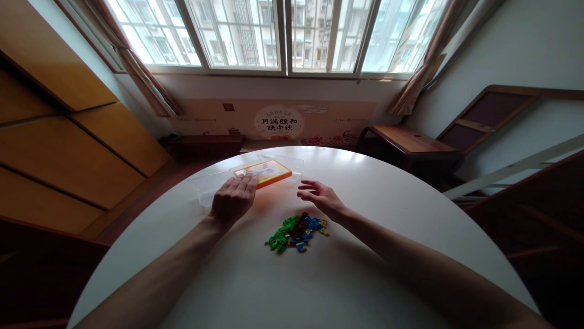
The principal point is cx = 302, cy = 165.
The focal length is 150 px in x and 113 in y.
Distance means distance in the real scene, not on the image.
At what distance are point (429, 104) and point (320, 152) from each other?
149.5 centimetres

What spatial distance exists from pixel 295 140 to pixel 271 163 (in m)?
1.62

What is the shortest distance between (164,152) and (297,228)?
1830 millimetres

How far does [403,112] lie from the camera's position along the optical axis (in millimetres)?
1766

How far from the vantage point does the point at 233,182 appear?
12.80 inches

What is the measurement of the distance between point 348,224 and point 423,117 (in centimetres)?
200.5

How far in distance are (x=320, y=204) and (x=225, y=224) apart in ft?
0.63

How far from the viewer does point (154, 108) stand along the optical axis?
1.36 metres

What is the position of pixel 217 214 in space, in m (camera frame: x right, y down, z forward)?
(-0.164, 0.127, 0.282)

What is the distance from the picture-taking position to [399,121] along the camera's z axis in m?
1.89

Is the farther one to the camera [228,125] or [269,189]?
[228,125]

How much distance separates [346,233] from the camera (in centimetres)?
31.6

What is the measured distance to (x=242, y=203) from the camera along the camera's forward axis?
292 millimetres

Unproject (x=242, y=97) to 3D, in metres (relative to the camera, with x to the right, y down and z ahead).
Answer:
(-0.631, -0.946, 1.537)

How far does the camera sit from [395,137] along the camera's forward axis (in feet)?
4.70

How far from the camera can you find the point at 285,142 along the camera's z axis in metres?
1.97

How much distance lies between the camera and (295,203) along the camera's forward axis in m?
0.39

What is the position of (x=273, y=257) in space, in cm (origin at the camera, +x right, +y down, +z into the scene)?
(-5.3, 22.8, 27.1)

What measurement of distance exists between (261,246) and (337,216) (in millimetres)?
171
